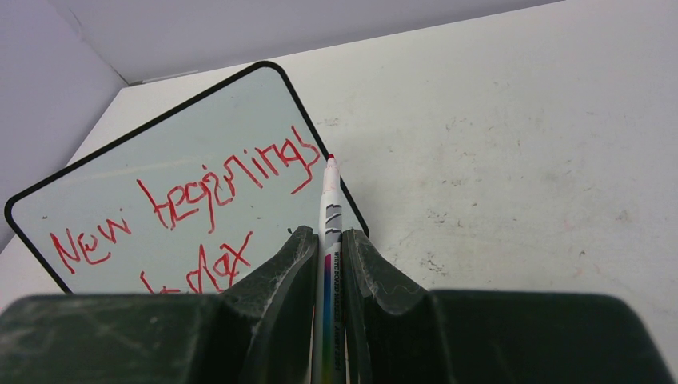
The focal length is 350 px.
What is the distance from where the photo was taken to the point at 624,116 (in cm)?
38.2

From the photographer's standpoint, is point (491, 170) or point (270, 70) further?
point (491, 170)

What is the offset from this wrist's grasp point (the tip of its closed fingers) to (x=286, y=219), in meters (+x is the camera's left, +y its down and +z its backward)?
(0.047, 0.010, -0.201)

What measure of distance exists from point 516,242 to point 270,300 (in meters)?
0.331

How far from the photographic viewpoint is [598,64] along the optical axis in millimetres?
435

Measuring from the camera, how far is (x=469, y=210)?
0.376 meters

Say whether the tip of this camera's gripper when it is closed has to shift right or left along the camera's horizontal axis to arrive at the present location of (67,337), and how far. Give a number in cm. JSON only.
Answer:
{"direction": "left", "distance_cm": 2.0}

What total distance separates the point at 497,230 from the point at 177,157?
324mm

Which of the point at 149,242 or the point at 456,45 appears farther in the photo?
the point at 456,45

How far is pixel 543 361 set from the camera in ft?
0.093

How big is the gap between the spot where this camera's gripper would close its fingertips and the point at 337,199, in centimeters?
1.6

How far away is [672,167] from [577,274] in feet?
0.495

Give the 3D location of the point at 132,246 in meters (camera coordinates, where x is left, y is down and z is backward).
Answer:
(0.202, 0.054, -0.341)

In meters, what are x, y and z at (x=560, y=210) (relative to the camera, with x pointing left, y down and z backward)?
(-0.224, 0.019, -0.344)

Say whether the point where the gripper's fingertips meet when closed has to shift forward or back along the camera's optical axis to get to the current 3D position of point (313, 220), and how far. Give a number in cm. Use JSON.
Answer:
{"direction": "forward", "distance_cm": 20.5}

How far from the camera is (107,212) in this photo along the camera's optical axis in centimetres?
33.2

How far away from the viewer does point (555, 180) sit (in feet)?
1.194

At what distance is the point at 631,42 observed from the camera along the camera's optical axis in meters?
0.438

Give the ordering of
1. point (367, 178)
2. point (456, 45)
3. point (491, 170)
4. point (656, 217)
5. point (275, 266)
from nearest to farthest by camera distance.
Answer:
1. point (275, 266)
2. point (656, 217)
3. point (491, 170)
4. point (367, 178)
5. point (456, 45)

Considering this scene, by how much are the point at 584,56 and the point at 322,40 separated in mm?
430

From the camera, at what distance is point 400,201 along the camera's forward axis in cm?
41.1

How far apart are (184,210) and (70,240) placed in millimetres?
114

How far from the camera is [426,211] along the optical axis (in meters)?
0.392

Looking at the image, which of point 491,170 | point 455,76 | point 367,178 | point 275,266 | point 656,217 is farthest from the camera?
point 455,76

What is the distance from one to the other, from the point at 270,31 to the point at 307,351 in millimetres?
688

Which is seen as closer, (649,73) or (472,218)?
(472,218)

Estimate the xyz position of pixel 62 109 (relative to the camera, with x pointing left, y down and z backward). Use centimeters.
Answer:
(58.8, -17.7, -73.6)
